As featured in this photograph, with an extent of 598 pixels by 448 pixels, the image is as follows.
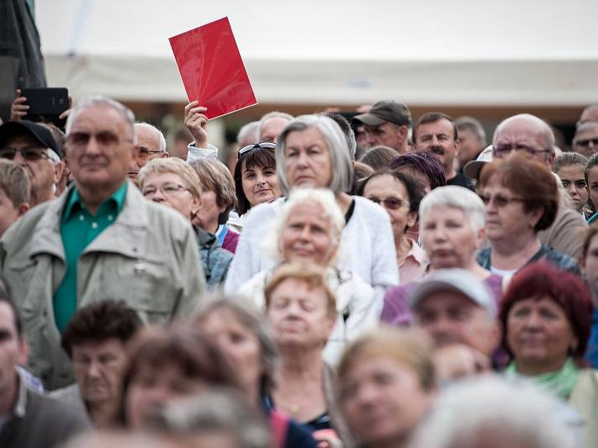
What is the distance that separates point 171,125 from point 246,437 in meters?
28.0

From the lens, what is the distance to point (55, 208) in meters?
11.3

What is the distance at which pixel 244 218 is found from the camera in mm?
15258

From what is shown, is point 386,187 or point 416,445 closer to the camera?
point 416,445

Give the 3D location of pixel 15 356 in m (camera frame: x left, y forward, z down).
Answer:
(1.03, 9.06, 0.48)

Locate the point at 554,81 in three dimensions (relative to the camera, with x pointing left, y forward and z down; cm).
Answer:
(-248, 2423, -139)

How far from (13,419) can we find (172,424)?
309 centimetres

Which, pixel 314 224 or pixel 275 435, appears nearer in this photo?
pixel 275 435

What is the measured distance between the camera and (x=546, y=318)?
987 cm

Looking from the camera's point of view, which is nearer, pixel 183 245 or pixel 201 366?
pixel 201 366

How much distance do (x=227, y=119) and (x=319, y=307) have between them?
2991 centimetres

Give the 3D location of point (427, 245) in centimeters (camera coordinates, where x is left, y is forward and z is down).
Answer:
(-58, 1130, 10)

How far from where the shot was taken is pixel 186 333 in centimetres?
728

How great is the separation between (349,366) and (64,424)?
1.59 meters

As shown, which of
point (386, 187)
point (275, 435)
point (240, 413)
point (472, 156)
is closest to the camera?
point (240, 413)

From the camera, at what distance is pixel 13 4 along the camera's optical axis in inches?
708

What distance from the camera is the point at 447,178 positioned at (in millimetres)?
16921

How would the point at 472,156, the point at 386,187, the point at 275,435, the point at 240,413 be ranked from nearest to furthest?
1. the point at 240,413
2. the point at 275,435
3. the point at 386,187
4. the point at 472,156

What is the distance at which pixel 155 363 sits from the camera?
7.17m

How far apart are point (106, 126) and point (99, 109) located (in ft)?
0.38

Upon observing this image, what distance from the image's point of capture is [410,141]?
19.9m

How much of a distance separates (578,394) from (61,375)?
8.03 ft

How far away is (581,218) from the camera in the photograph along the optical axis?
13.0m
